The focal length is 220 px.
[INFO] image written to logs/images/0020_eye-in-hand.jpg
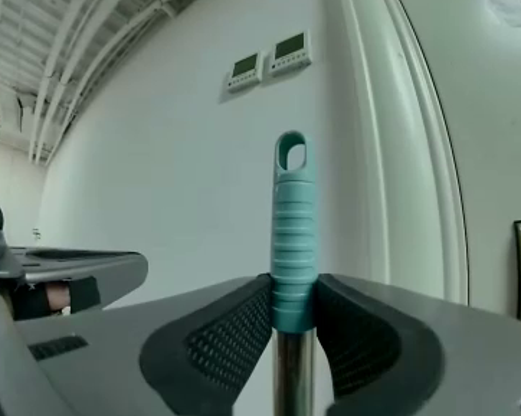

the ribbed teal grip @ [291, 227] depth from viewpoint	10 centimeters
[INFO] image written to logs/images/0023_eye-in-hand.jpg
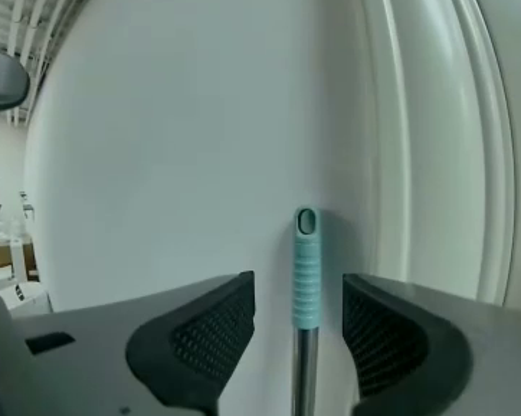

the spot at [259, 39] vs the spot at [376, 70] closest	The spot at [376, 70]
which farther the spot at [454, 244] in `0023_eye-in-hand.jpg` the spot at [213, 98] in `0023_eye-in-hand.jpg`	The spot at [213, 98] in `0023_eye-in-hand.jpg`
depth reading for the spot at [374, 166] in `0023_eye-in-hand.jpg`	15 centimeters
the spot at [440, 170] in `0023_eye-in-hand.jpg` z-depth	12 centimeters
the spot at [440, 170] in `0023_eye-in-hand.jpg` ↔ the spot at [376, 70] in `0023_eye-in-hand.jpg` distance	8 centimeters
